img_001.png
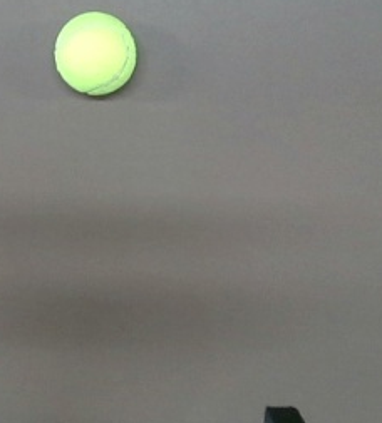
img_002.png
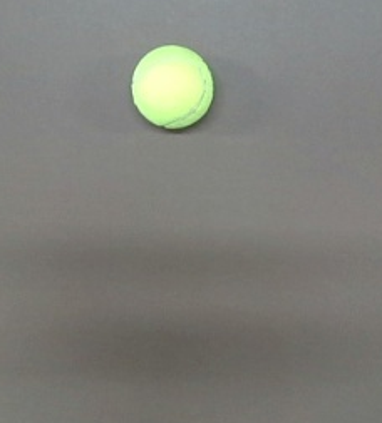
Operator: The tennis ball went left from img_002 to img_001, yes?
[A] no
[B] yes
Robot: B
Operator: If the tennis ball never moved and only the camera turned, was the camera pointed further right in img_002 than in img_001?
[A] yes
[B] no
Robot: B
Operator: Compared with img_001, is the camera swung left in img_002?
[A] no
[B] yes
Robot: B
